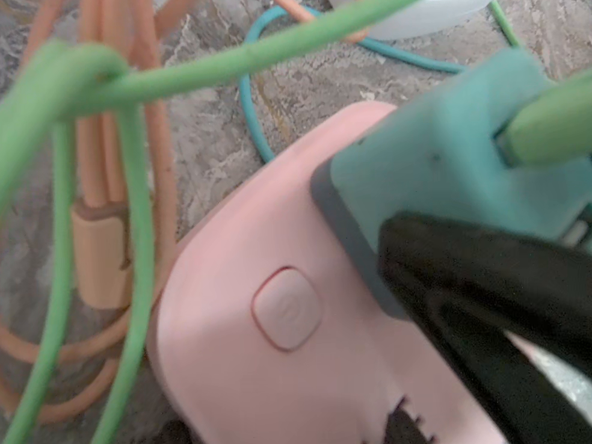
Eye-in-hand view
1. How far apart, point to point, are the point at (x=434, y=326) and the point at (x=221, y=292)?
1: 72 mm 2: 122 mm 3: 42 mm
3
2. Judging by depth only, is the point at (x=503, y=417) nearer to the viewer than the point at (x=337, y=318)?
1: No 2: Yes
2
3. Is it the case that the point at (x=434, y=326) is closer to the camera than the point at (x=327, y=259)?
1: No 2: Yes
2
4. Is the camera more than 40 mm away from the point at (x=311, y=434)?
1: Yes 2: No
1
